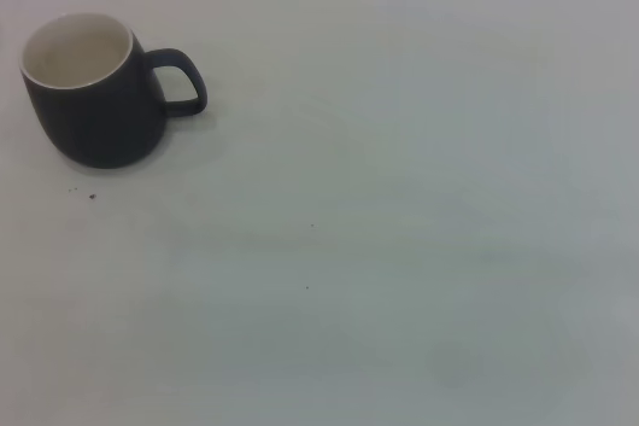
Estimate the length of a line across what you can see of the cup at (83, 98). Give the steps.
True size ≈ 9.5 cm
Edge pixels: (45, 129), (144, 50)
Size in the image = √((144 − 45)² + (129 − 50)²) = 127 px
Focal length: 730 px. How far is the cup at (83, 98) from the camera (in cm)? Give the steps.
Depth = focal length × true size ÷ size in the image = 730 × 9.5 ÷ 127 = 54.6 cm
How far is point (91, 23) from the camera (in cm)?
52.7
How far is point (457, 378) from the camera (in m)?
0.487
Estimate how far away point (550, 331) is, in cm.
50.2
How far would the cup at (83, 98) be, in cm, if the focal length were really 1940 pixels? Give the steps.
Depth = focal length × true size ÷ size in the image = 1940 × 9.5 ÷ 127 = 145.1 cm
